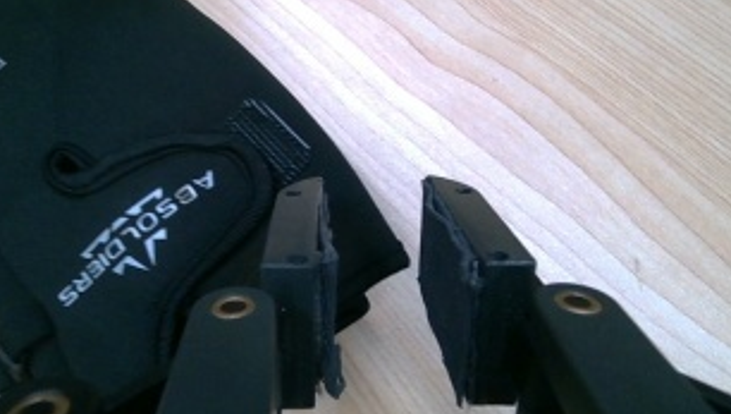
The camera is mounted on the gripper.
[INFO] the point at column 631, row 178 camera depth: 0.179m.
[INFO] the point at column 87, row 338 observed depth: 0.121m.
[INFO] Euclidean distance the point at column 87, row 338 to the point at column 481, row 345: 0.095m.
